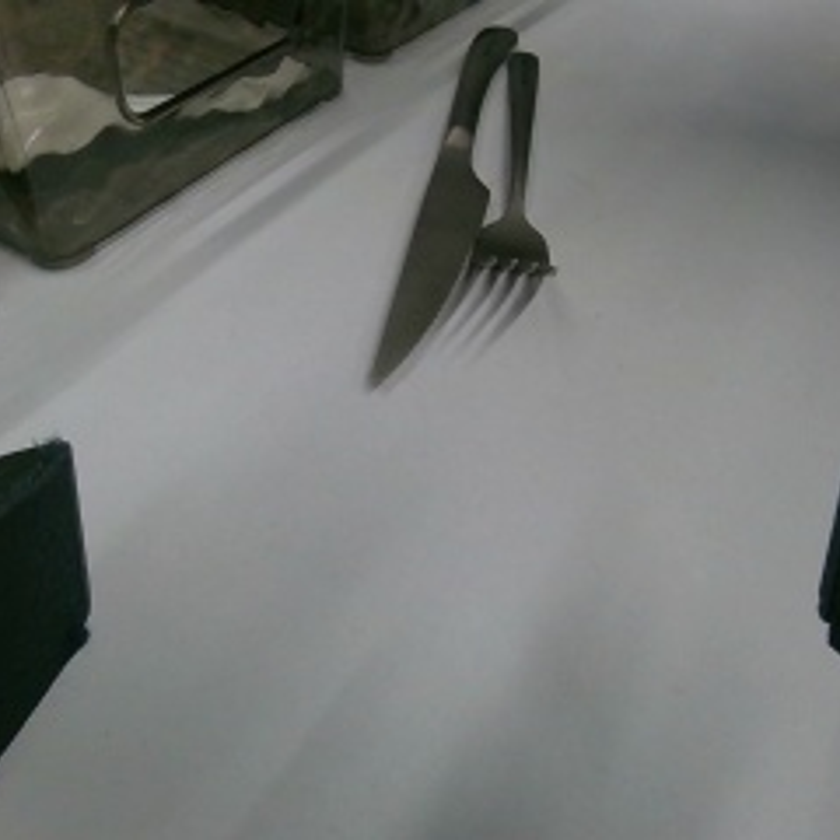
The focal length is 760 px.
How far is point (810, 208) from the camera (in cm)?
27.4
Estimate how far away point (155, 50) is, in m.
0.23
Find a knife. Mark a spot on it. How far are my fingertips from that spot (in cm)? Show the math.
Where the fingertips would meet: pixel (450, 470), depth ~ 11.4 cm
Knife: pixel (439, 229), depth ~ 24.2 cm
Ahead = object depth - fingertip depth = 24.2 - 11.4 = 12.8 cm
Right of the fingertips ~ 0.8 cm
Down from the fingertips ~ -6.8 cm
Straight-line distance = sqrt(ahead**2 + right**2 + down**2) = sqrt(12.8**2 + 0.8**2 + (-6.8)**2) = 14.5 cm
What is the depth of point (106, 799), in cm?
13.1
